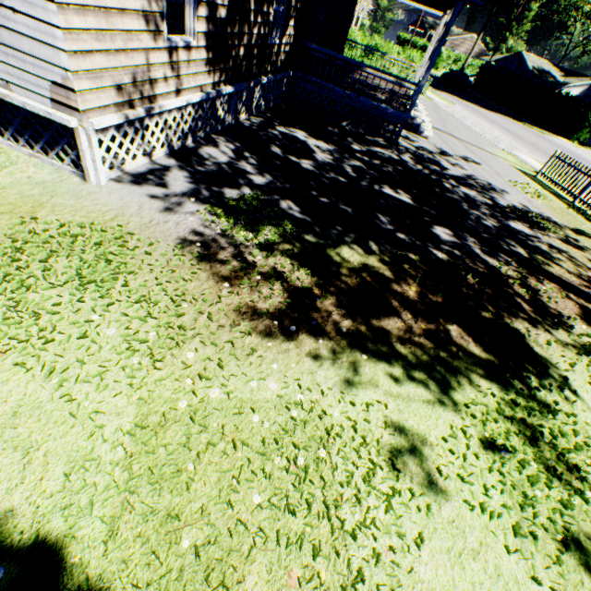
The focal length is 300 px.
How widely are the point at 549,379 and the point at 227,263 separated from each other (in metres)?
5.57

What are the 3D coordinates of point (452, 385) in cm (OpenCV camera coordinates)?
(225, 128, 421)

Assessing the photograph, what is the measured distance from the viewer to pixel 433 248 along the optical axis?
6.88 m

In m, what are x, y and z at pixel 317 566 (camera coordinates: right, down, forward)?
(0.18, 2.29, 2.49)

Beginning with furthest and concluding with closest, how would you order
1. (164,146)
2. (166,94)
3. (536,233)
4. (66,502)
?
(536,233) > (164,146) > (166,94) > (66,502)

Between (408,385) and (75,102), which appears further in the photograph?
(75,102)

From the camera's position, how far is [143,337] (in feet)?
11.3

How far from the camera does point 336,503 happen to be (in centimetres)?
280

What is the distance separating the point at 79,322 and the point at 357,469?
3.51m

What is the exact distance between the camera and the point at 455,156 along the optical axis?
44.2 ft

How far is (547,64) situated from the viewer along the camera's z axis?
45.3m

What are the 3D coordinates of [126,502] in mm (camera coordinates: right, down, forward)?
(-1405, 1728, 2463)

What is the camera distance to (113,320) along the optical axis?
3.56 m

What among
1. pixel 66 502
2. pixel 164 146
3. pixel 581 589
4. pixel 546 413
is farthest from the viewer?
pixel 164 146

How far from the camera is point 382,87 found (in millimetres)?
15555

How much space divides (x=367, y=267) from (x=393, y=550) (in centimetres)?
418

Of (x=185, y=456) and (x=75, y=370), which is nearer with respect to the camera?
(x=185, y=456)

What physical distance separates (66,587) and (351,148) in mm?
11635

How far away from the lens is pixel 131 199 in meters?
5.27

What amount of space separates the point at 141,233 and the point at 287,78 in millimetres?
10754

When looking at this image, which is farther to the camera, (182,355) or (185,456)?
(182,355)

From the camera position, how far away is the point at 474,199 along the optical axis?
393 inches

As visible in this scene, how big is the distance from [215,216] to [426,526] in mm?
5380
